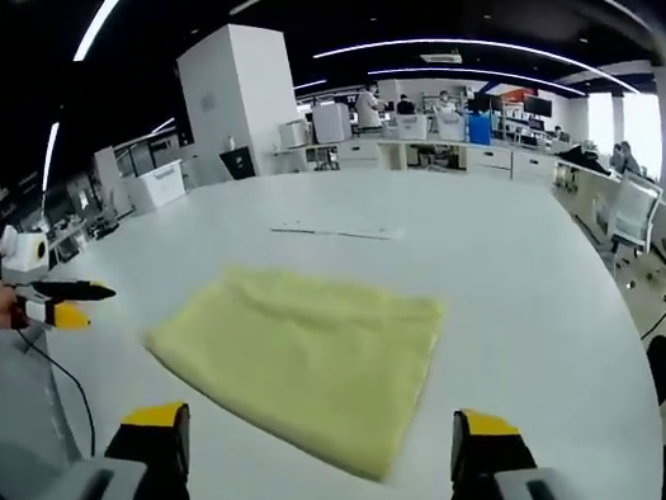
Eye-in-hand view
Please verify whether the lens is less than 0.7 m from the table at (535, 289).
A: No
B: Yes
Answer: B: Yes
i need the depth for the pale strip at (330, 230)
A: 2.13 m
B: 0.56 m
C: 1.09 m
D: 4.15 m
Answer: B: 0.56 m
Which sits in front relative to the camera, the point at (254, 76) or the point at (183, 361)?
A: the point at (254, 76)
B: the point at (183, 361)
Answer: B: the point at (183, 361)
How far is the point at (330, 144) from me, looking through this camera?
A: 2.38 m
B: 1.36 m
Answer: A: 2.38 m
